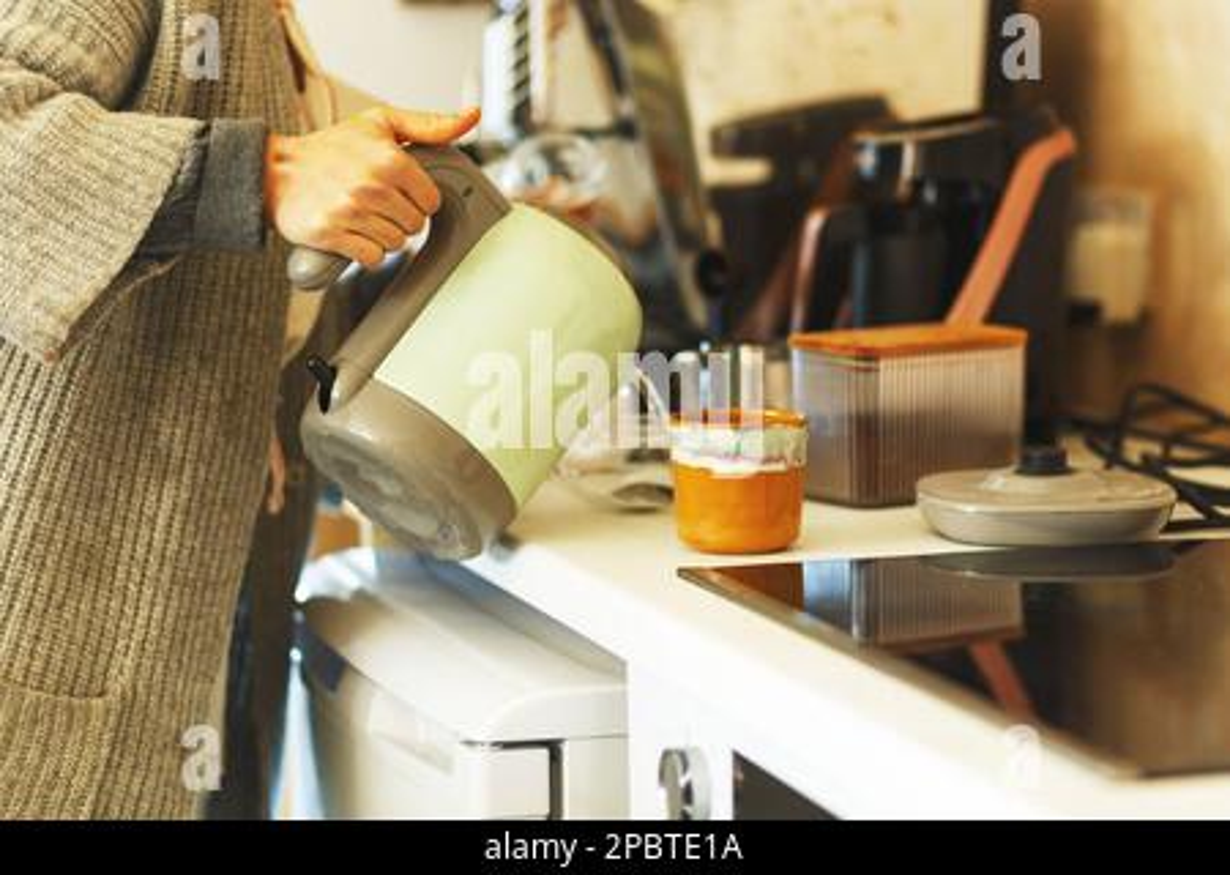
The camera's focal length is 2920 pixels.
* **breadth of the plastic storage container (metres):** 0.15
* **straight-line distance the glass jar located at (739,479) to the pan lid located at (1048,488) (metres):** 0.20
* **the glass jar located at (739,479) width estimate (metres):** 0.08
